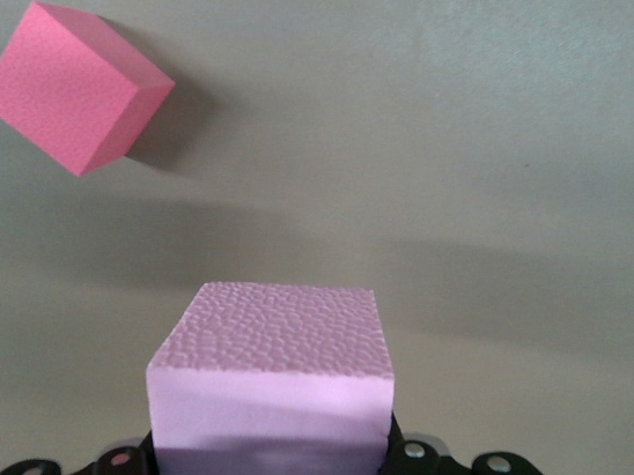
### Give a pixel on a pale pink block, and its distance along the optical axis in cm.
(272, 408), 10.5 centimetres

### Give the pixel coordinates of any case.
Case not found

